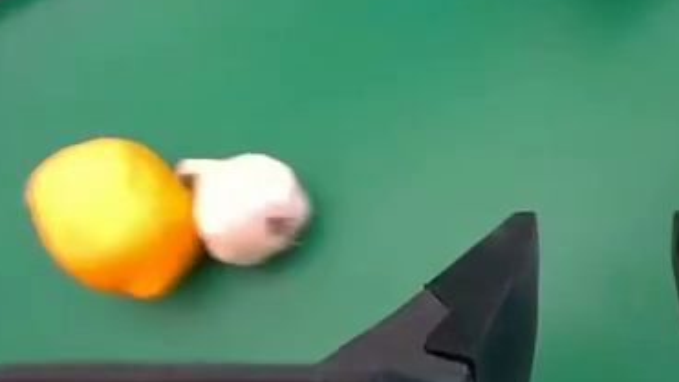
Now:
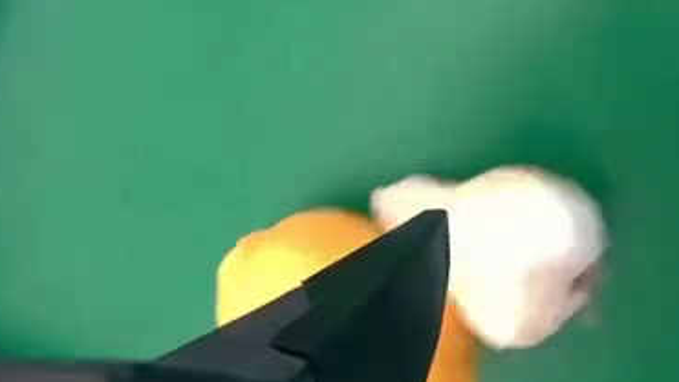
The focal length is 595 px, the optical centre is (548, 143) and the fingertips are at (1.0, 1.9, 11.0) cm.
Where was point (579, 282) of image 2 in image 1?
[278, 226]
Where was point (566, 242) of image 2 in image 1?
[278, 197]
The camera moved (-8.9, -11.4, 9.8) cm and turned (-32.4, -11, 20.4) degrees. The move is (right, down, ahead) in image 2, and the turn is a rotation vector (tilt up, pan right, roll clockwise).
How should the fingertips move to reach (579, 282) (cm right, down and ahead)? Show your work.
Match in image 1: (278, 226)
Lens distortion: small
Without the rotation = (278, 226) rotated by (32.4, 11, -20.4) degrees = (382, -43)
Parallax in y = -43 - 282 = -325 px
Pixels from centre = -43 - 143 = -186 px
Depth = (focal length * move down - pixels from centre * move ahead) / parallax = (595 * (-11.4) - (-186) * 9.8) / (-325) = (-6783 - (-1822.8)) / (-325) = -4960.2 / (-325) = 15.3 cm
Right of the camera = (x - centre x) * depth / focal length = (579 - 548) * 15.3 / 595 = 0.8 cm
Down from the camera = (y - centre y) * depth / focal length = (282 - 143) * 15.3 / 595 = 3.6 cm
From the fingertips = (right, down, depth) - fingertips = (0.8, 3.6, 15.3) - (1.0, 1.9, 11.0) = (-0.2, 1.7, 4.3) cm
If I closed now, would that point be between the fingertips? no
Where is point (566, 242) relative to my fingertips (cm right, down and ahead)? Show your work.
Match in image 1: (278, 197)
Lens distortion: small
Without the rotation = (278, 197) rotated by (32.4, 11, -20.4) degrees = (367, -70)
Parallax in y = -70 - 242 = -312 px
Pixels from centre = -70 - 143 = -213 px
Depth = (focal length * move down - pixels from centre * move ahead) / parallax = (595 * (-11.4) - (-213) * 9.8) / (-312) = (-6783 - (-2087.4)) / (-312) = -4695.6 / (-312) = 15.1 cm
Right of the camera = (x - centre x) * depth / focal length = (566 - 548) * 15.1 / 595 = 0.5 cm
Down from the camera = (y - centre y) * depth / focal length = (242 - 143) * 15.1 / 595 = 2.5 cm
From the fingertips = (right, down, depth) - fingertips = (0.5, 2.5, 15.1) - (1.0, 1.9, 11.0) = (-0.5, 0.6, 4.1) cm
If I closed now, would that point be between the fingertips? no
